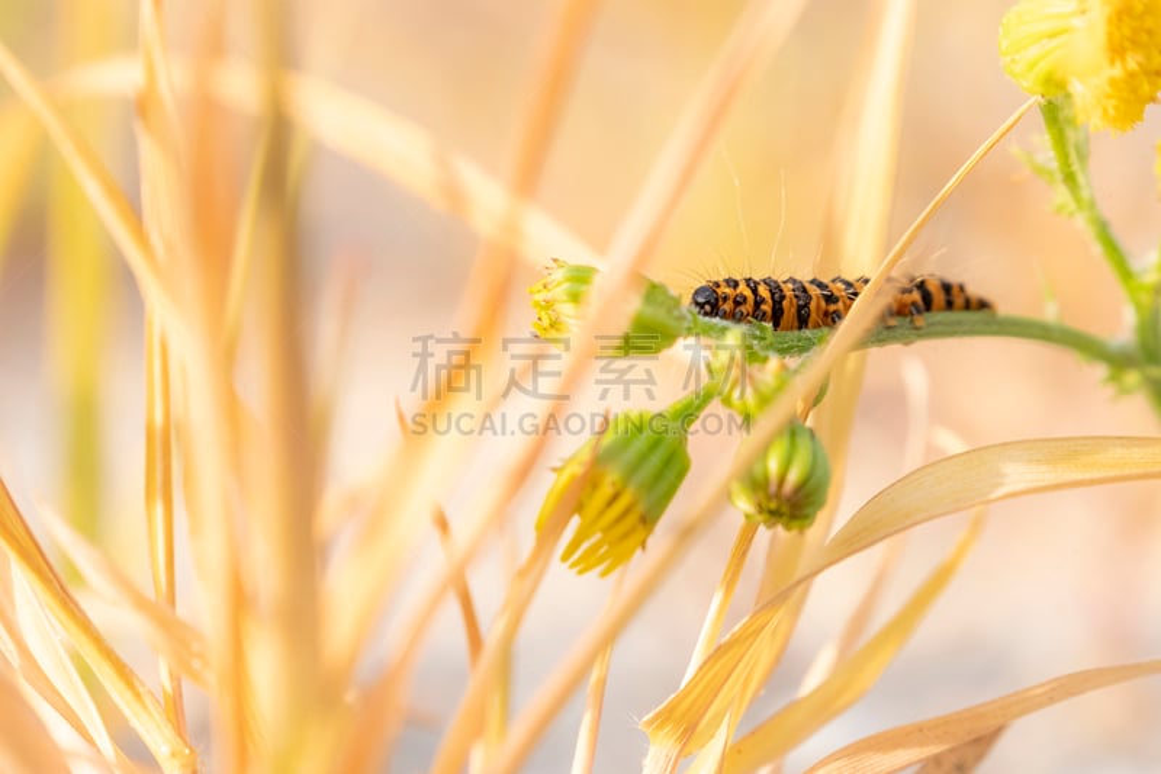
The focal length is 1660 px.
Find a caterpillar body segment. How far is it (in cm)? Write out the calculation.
Pixel: (825, 301)
Endpoints: (691, 301), (987, 301)
Size in the image = 987 - 691 = 296 px
Real size ≈ 2.1 cm
Depth = focal length * real size / size in the image = 1660 * 2.1 / 296 = 11.8 cm
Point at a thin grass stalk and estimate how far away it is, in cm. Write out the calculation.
Pixel: (160, 498)
Endpoints: (151, 318), (183, 734)
Size in the image = sqrt((183 - 151)^2 + (734 - 318)^2) = 417 px
Real size ≈ 3.0 cm
Depth = focal length * real size / size in the image = 1660 * 3.0 / 417 = 11.9 cm
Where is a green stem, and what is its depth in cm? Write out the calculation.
Pixel: (1084, 196)
Endpoints: (1047, 100), (1142, 318)
Size in the image = sqrt((1142 - 1047)^2 + (318 - 100)^2) = 238 px
Real size ≈ 1.8 cm
Depth = focal length * real size / size in the image = 1660 * 1.8 / 238 = 12.6 cm
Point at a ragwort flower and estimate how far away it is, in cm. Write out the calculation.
Pixel: (623, 484)
Endpoints: (569, 565), (695, 395)
Size in the image = sqrt((695 - 569)^2 + (565 - 395)^2) = 212 px
Real size ≈ 1.3 cm
Depth = focal length * real size / size in the image = 1660 * 1.3 / 212 = 10.2 cm
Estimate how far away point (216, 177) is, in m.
0.077
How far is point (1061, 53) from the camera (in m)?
0.113
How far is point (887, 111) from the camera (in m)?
0.137
